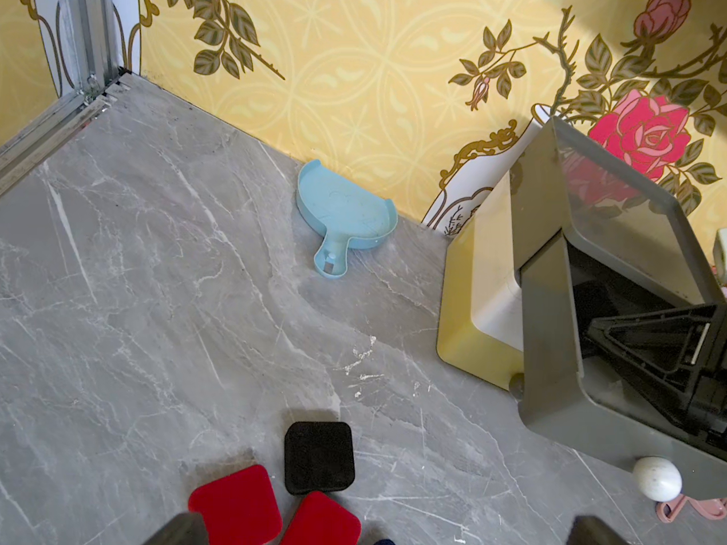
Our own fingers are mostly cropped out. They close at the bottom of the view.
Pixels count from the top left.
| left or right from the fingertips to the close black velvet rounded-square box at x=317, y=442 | left |
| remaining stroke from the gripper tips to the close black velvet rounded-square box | 19.3 cm |
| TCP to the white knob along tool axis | 13.1 cm |
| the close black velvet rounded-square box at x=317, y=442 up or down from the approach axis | down |
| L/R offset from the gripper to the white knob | right by 19.4 cm |
